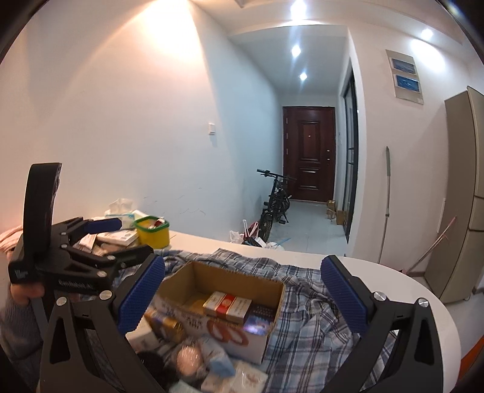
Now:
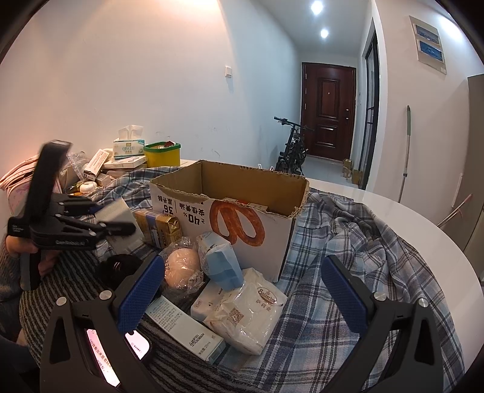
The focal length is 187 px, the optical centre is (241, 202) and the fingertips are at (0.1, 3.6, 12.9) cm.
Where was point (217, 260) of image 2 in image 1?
[217, 364]
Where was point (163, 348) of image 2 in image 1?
out of view
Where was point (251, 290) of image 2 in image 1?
[241, 376]
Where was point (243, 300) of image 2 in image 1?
[237, 383]
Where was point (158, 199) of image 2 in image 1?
[161, 305]
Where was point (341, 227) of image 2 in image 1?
[316, 308]
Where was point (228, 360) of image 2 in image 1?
out of view
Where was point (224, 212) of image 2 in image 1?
[217, 326]
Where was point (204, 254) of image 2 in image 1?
[206, 357]
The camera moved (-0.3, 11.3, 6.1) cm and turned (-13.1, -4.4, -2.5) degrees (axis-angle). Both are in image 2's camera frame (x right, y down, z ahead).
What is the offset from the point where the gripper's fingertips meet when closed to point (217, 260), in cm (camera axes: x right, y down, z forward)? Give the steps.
In image 1: (217, 364)
Lens distortion: too large to triangulate
Estimated depth: about 15.1 cm
Right of the camera: about -1.9 cm
Down from the camera: about 4.9 cm
From the fingertips = (right, down, depth) - fingertips = (-1.9, 4.9, 15.1) - (0.1, 3.6, 12.9) = (-2.0, 1.3, 2.2) cm
Between the fingers? no
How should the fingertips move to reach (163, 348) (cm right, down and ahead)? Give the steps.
In image 1: out of view, so can't triangulate
Estimated depth: about 11.2 cm
Right of the camera: about -6.7 cm
Down from the camera: about 12.5 cm
From the fingertips = (right, down, depth) - fingertips = (-6.7, 12.5, 11.2) - (0.1, 3.6, 12.9) = (-6.8, 8.9, -1.7) cm
Between the fingers? no
